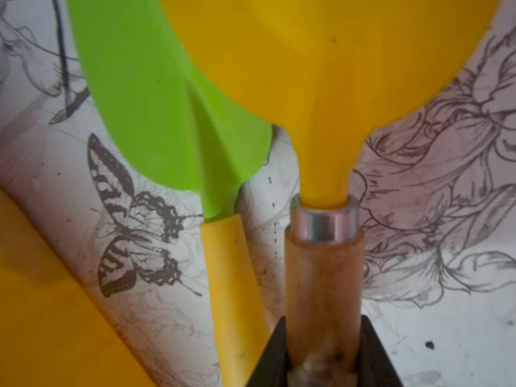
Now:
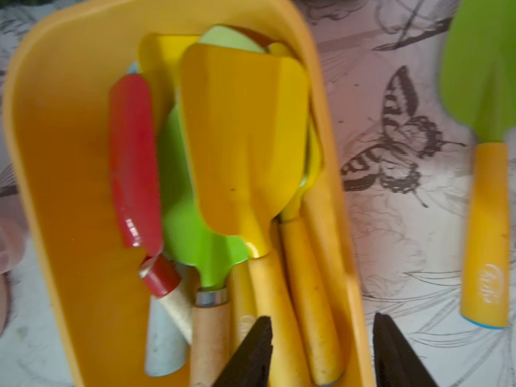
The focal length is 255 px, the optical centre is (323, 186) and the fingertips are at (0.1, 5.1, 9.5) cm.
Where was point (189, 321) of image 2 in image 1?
out of view
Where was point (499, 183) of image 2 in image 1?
[228, 286]
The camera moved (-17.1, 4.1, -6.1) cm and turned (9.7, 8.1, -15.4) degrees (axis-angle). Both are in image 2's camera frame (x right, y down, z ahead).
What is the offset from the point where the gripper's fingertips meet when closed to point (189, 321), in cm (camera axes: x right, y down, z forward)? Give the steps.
Same point in image 1: out of view, so can't triangulate
Depth ≈ 16.5 cm
Right of the camera ≈ -8.7 cm
Down from the camera ≈ 8.2 cm
From the fingertips = (right, down, depth) − fingertips = (-8.7, 8.2, 16.5) − (0.1, 5.1, 9.5) = (-8.8, 3.1, 7.0) cm
Between the fingers? no
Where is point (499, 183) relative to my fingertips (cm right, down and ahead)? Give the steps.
Same point in image 1: (228, 286)
Lens distortion: small
Corrected for the turn = (228, 286) rotated by (-9.7, -8.1, 15.4) degrees = (141, 310)
Shift in x = 141 − 499 = -358 px
Pixels from centre = 141 − 323 = -182 px
Depth = (focal length × move right − pixels from centre × move ahead) ÷ shift = (255 × (-17.1) − (-182) × (-6.1)) ÷ (-358) = (-4360.5 − 1110.2) ÷ (-358) = -5470.7 ÷ (-358) = 15.3 cm
Right of the camera = (x − centre x) × depth ÷ focal length = (499 − 323) × 15.3 ÷ 255 = 10.6 cm
Down from the camera = (y − centre y) × depth ÷ focal length = (183 − 186) × 15.3 ÷ 255 = -0.2 cm
From the fingertips = (right, down, depth) − fingertips = (10.6, -0.2, 15.3) − (0.1, 5.1, 9.5) = (10.5, -5.3, 5.8) cm
Between the fingers? no
